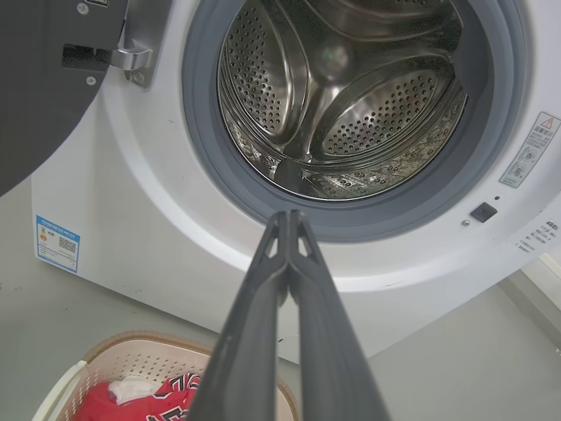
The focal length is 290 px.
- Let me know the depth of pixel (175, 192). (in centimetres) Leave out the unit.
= 39.1
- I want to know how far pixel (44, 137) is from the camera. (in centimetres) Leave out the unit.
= 26.1
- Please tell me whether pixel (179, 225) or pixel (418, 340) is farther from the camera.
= pixel (418, 340)
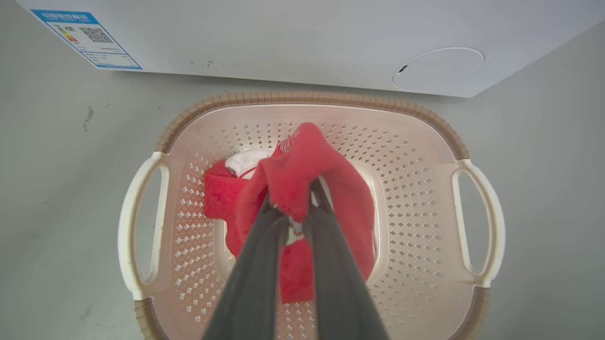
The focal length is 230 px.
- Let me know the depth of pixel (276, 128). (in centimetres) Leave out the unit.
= 28.0
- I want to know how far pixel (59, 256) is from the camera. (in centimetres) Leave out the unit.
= 32.0
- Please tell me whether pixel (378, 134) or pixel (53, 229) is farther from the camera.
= pixel (53, 229)
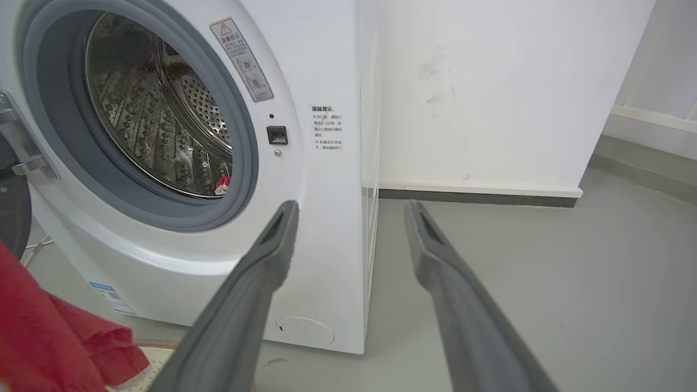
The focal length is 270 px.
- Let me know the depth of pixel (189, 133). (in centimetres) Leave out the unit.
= 75.1
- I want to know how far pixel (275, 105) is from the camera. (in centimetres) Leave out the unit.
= 29.5
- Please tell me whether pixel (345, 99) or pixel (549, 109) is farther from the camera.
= pixel (549, 109)
